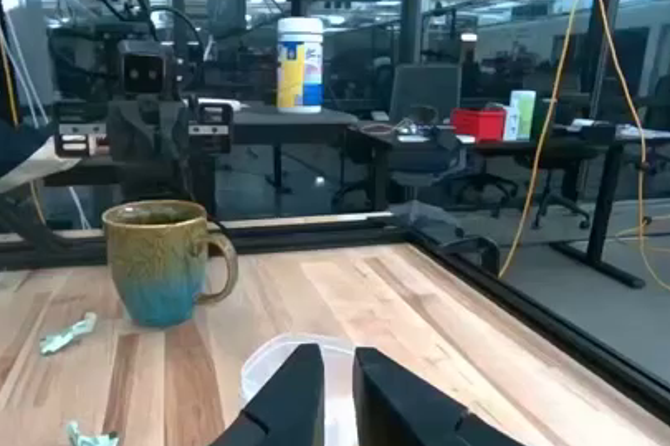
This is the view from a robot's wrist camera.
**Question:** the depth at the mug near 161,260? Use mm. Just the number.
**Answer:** 502

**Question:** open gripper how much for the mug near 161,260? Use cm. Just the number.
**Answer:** 11.9

